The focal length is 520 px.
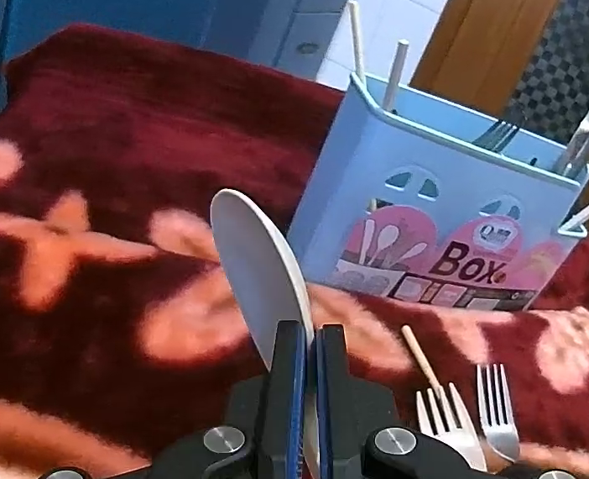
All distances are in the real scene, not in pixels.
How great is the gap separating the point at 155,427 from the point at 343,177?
0.155 m

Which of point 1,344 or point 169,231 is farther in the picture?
point 169,231

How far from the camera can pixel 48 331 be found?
201 mm

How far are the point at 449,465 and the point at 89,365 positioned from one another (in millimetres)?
165

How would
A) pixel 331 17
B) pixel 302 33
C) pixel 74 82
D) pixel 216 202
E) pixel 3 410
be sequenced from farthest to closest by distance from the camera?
1. pixel 331 17
2. pixel 302 33
3. pixel 74 82
4. pixel 3 410
5. pixel 216 202

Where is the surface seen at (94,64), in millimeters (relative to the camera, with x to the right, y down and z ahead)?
(-178, -151, 414)

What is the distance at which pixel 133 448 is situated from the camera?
17.7cm

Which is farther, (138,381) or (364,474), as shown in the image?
(138,381)

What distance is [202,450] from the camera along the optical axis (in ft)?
0.258

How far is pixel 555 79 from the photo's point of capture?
1377 millimetres

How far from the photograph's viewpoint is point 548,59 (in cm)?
136.0

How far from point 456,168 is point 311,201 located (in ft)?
0.291

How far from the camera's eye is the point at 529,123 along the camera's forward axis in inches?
57.71

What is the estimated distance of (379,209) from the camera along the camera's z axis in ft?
0.886

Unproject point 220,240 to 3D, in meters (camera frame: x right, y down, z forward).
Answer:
(-0.021, 0.000, 0.143)

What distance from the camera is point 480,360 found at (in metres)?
0.285

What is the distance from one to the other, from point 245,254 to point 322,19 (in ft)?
4.731

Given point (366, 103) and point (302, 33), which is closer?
point (366, 103)

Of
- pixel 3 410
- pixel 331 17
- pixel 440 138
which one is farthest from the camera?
pixel 331 17

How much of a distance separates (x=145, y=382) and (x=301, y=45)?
4.437ft

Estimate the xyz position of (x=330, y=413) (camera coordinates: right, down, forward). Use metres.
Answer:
(0.006, 0.032, 0.091)

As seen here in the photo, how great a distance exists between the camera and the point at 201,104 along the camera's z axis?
0.424 m
